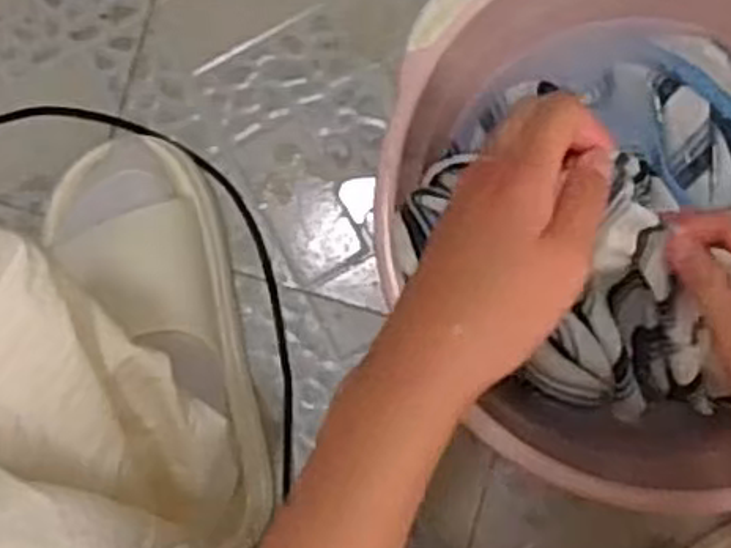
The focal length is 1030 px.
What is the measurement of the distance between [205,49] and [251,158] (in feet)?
0.255

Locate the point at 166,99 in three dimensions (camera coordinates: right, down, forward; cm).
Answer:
(-13.0, -11.5, 67.5)

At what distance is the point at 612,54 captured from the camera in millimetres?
628

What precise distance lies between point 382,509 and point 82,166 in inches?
14.60

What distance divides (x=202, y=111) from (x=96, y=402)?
0.295m

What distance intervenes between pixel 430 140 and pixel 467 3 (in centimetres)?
8.9

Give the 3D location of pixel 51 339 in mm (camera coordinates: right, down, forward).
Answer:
(-124, 26, 409)

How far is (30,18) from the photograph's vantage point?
26.52 inches

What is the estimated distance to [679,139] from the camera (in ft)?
2.038

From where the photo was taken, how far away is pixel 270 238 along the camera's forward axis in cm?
66.9

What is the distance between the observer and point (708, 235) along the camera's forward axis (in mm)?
459

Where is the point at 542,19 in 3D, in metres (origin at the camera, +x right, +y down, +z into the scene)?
(0.103, -0.148, 0.593)

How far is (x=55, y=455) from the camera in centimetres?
41.5

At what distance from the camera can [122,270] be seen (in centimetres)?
59.3

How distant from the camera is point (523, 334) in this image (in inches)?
14.45

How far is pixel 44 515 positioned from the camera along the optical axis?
1.119ft
